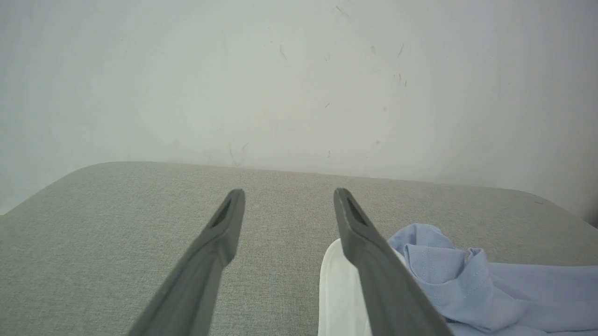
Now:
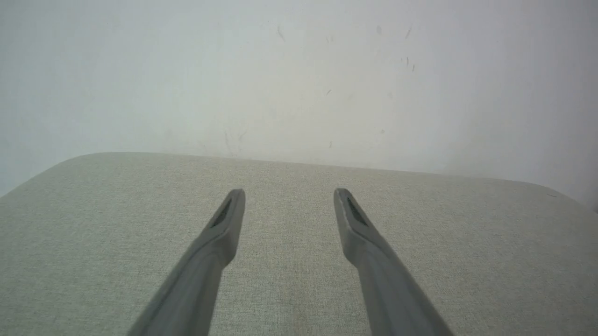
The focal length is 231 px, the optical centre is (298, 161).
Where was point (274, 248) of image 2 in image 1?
[279, 249]
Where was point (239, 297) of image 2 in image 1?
[248, 291]
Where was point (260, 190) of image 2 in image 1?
[264, 197]
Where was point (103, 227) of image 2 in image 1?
[122, 231]
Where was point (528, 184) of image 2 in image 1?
[514, 191]
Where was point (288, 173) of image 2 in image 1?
[290, 182]
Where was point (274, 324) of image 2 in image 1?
[279, 314]
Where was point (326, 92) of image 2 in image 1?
[325, 105]
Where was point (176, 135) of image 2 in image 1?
[183, 145]
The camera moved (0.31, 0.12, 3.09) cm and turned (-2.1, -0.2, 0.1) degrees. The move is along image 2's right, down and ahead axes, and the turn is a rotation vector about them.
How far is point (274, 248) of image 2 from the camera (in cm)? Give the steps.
Match in image 1: (279, 249)
Lens distortion: small
Corrected for the turn = (279, 249) rotated by (2.1, 0.2, -0.1) degrees = (280, 239)
Disparity in y = 239 - 248 = -9 px, too small to triangulate
Estimated depth ≈ 24.4 cm
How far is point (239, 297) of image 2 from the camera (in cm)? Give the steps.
Match in image 1: (248, 291)
Lens distortion: small
Corrected for the turn = (248, 291) rotated by (2.1, 0.2, -0.1) degrees = (250, 280)
Disparity in y = 280 - 297 = -17 px
Pixels from centre = 280 - 161 = 119 px
Depth = (focal length · move down - pixels from centre · move ahead) / disparity = (231 · 0.12 - 119 · 3.09) / (-17) = (27.72 - 367.71) / (-17) = -339.99 / (-17) = 20.0 cm
